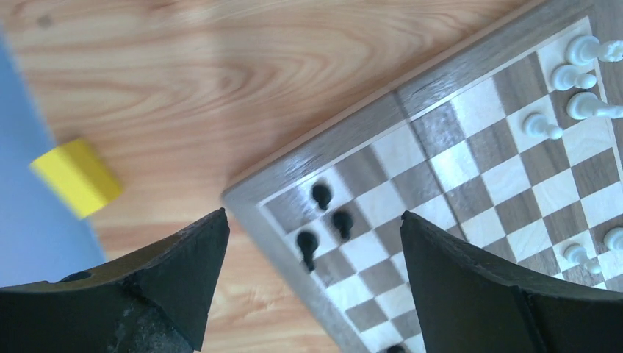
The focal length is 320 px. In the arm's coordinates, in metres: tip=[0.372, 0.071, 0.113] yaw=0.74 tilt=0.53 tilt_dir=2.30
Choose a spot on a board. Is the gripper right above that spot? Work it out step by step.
Board: pixel (429, 152)
Going straight down, the gripper lands at: (314, 165)
Offset right in the image ≈ 0.080 m
Offset up in the image ≈ 0.010 m
Image right, in the arm's axes = (cos(yaw), sin(yaw)) = (cos(0.74), sin(0.74)) = (0.738, 0.674)
Image up, in the arm's axes = (-sin(yaw), cos(yaw)) = (-0.674, 0.738)
Move = offset right · image right + offset up · image up = 0.080 · (0.738, 0.674) + 0.010 · (-0.674, 0.738) = (0.052, 0.061) m
Target = tip + move = (0.372, 0.071) + (0.052, 0.061) = (0.424, 0.132) m
Distance to move = √(0.052² + 0.061²) = 0.080 m
Lined up (within 0.02 m)? 0.080 ≥ 0.02, so no
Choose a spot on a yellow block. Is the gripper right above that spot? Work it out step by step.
Yellow block: pixel (74, 173)
Going straight down, the gripper lands at: (314, 165)
Offset right in the image ≈ -0.169 m
Offset up in the image ≈ -0.007 m
Image right, in the arm's axes = (cos(yaw), sin(yaw)) = (cos(0.74), sin(0.74)) = (0.738, 0.674)
Image up, in the arm's axes = (-sin(yaw), cos(yaw)) = (-0.674, 0.738)
Move = offset right · image right + offset up · image up = -0.169 · (0.738, 0.674) + (-0.007) · (-0.674, 0.738) = (-0.120, -0.119) m
Target = tip + move = (0.372, 0.071) + (-0.120, -0.119) = (0.252, -0.048) m
Distance to move = √((-0.120)² + (-0.119)²) = 0.169 m
Lined up (within 0.02 m)? 0.169 ≥ 0.02, so no
